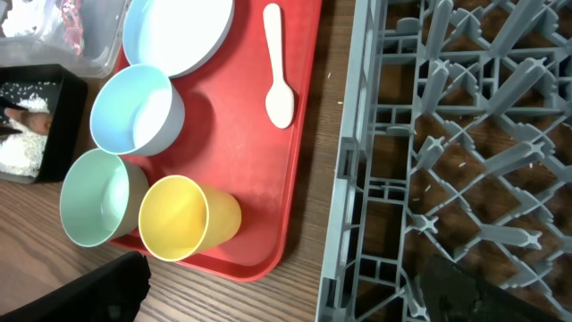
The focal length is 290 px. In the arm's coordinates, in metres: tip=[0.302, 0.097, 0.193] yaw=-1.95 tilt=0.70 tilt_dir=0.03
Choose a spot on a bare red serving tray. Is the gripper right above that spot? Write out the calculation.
Bare red serving tray: pixel (235, 153)
Going straight down, the gripper lands at: (333, 242)
Offset right in the image ~ -0.130 m
Offset up in the image ~ 0.090 m
Image right, in the arm's axes = (cos(yaw), sin(yaw)) = (cos(-1.95), sin(-1.95)) = (-0.370, -0.929)
Image up, in the arm's axes = (-sin(yaw), cos(yaw)) = (0.929, -0.370)
Move = offset right * image right + offset up * image up = -0.130 * (-0.370, -0.929) + 0.090 * (0.929, -0.370) = (0.132, 0.087) m
Target = tip + move = (0.302, 0.097) + (0.132, 0.087) = (0.434, 0.184) m
Length of the move = sqrt(0.132**2 + 0.087**2) = 0.158 m
Lined up (within 0.02 m)? 0.158 >= 0.02, so no
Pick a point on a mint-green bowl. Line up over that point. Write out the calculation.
Mint-green bowl: pixel (105, 184)
Going straight down, the gripper lands at: (333, 242)
Offset right in the image ~ -0.326 m
Offset up in the image ~ 0.059 m
Image right, in the arm's axes = (cos(yaw), sin(yaw)) = (cos(-1.95), sin(-1.95)) = (-0.370, -0.929)
Image up, in the arm's axes = (-sin(yaw), cos(yaw)) = (0.929, -0.370)
Move = offset right * image right + offset up * image up = -0.326 * (-0.370, -0.929) + 0.059 * (0.929, -0.370) = (0.175, 0.281) m
Target = tip + move = (0.302, 0.097) + (0.175, 0.281) = (0.477, 0.378) m
Length of the move = sqrt(0.175**2 + 0.281**2) = 0.331 m
Lined up to begin with (within 0.02 m)? 0.331 >= 0.02, so no
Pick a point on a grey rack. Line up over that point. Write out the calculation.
Grey rack: pixel (539, 66)
Going straight down, the gripper lands at: (333, 242)
Offset right in the image ~ 0.126 m
Offset up in the image ~ 0.104 m
Image right, in the arm's axes = (cos(yaw), sin(yaw)) = (cos(-1.95), sin(-1.95)) = (-0.370, -0.929)
Image up, in the arm's axes = (-sin(yaw), cos(yaw)) = (0.929, -0.370)
Move = offset right * image right + offset up * image up = 0.126 * (-0.370, -0.929) + 0.104 * (0.929, -0.370) = (0.050, -0.156) m
Target = tip + move = (0.302, 0.097) + (0.050, -0.156) = (0.352, -0.059) m
Length of the move = sqrt(0.050**2 + (-0.156)**2) = 0.164 m
Lined up to begin with (within 0.02 m)? 0.164 >= 0.02, so no
